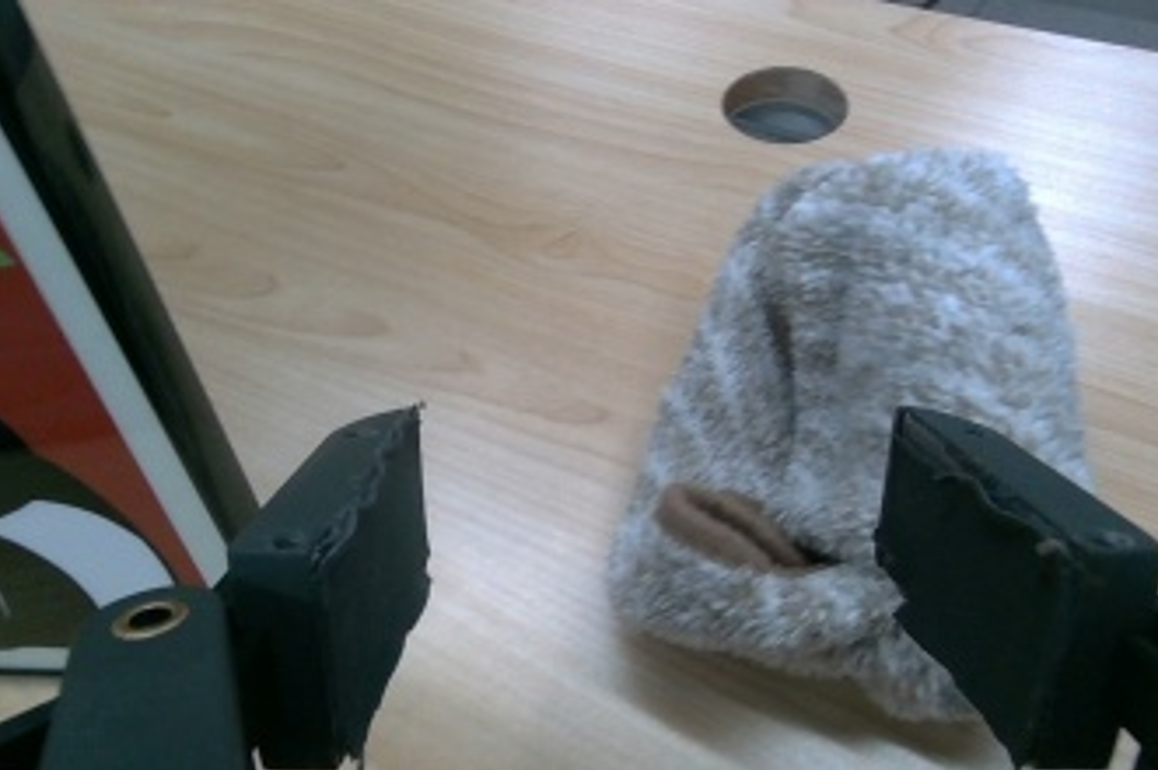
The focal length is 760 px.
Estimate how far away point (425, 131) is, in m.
0.31
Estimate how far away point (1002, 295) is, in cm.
14.6
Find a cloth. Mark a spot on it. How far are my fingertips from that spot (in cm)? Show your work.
Where the fingertips would meet: pixel (652, 478), depth ≈ 11.2 cm
Cloth: pixel (883, 351), depth ≈ 15.6 cm
Ahead = object depth - fingertip depth = 15.6 - 11.2 = 4.4 cm
Right of the fingertips ≈ 5.1 cm
Down from the fingertips ≈ -2.3 cm
Total distance = sqrt(ahead^2 + right^2 + down^2) = sqrt(4.4^2 + 5.1^2 + (-2.3)^2) = 7.1 cm
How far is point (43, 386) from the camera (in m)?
0.14
